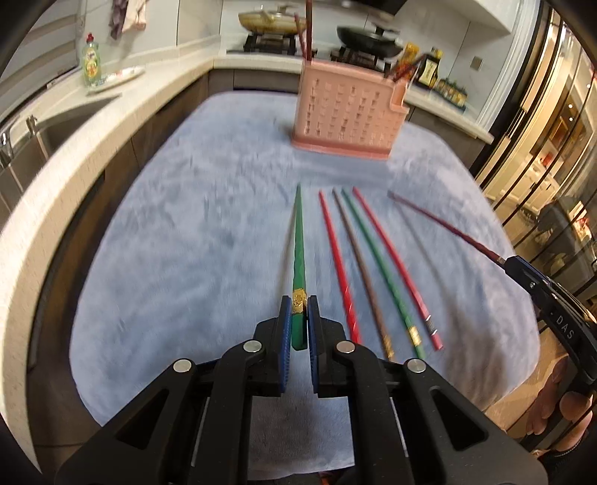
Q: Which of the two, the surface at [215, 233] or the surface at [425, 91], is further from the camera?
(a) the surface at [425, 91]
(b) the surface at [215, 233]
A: a
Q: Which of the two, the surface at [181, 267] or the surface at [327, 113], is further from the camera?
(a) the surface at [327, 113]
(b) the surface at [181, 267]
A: a
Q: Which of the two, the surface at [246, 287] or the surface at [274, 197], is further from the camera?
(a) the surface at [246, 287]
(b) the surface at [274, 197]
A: b
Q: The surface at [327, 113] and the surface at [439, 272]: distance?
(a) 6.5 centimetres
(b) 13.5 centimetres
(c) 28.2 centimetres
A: c
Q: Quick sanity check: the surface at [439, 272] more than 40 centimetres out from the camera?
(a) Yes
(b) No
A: b
